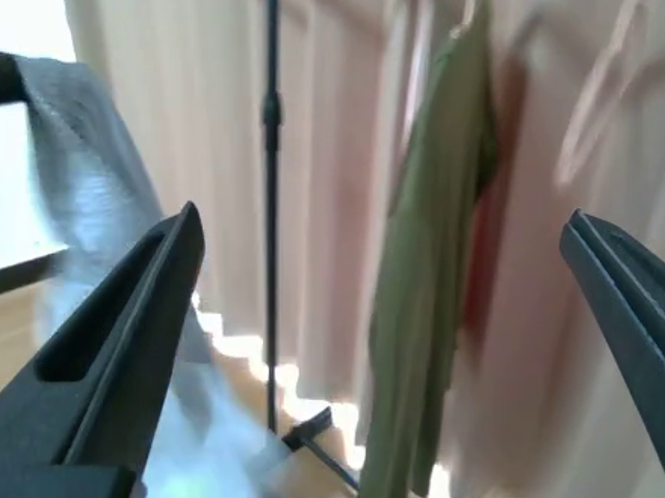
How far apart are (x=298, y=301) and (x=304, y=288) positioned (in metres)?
0.08

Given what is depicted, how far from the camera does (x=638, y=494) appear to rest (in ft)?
2.42

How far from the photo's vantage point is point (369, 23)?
69.7cm

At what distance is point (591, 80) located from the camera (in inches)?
21.89

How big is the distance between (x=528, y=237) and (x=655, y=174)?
0.583ft

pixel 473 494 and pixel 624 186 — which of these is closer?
pixel 624 186

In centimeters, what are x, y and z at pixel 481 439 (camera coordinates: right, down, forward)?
(27.8, 35.7, 90.3)

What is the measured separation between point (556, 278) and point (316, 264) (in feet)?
1.44

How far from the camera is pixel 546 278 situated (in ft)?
2.28

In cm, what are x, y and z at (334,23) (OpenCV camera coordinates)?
(0.4, -32.7, 70.9)

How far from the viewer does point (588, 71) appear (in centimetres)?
55.4

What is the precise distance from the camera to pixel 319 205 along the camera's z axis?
0.87 meters

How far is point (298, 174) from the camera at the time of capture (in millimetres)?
950

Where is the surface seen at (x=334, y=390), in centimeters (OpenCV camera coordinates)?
(0.5, 31.4, 109.2)

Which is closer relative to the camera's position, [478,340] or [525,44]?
[525,44]

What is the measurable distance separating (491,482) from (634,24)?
80.8 centimetres

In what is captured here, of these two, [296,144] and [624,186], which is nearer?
[624,186]

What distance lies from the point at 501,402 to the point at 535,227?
13.40 inches

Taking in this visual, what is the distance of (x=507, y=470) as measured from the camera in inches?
35.30

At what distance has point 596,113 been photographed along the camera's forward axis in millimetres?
569

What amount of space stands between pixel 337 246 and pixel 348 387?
342mm
